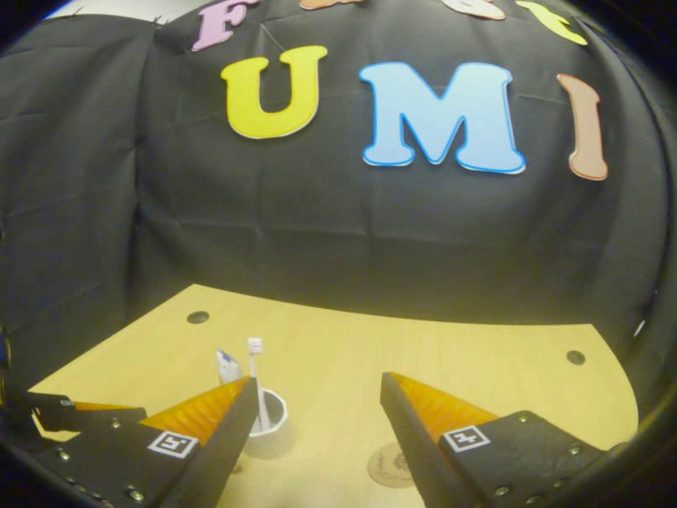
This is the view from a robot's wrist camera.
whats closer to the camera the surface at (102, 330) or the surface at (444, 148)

Looks like the surface at (444, 148).

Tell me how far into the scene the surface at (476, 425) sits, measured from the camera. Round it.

The surface at (476, 425) sits about 7 cm away.

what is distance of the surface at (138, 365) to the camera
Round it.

35 cm or so.

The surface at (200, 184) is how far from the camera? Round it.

71 cm.

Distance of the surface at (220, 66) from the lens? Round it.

It's roughly 57 cm from the lens.

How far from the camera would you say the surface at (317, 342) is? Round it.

48 cm from the camera.

